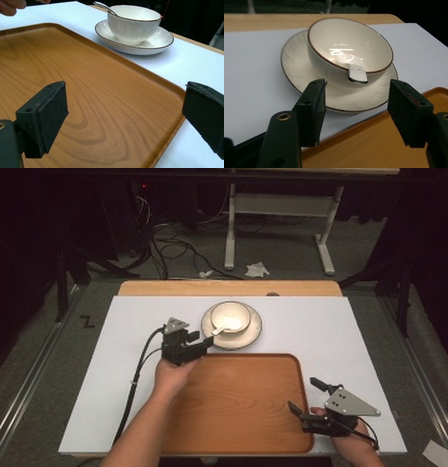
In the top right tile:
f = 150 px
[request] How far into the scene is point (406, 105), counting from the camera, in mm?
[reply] 79 mm
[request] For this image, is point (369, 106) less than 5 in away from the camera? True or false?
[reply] false
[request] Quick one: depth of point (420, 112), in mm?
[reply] 70 mm
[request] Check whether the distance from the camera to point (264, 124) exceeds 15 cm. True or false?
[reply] true
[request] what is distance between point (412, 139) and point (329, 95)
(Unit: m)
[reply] 0.156 m
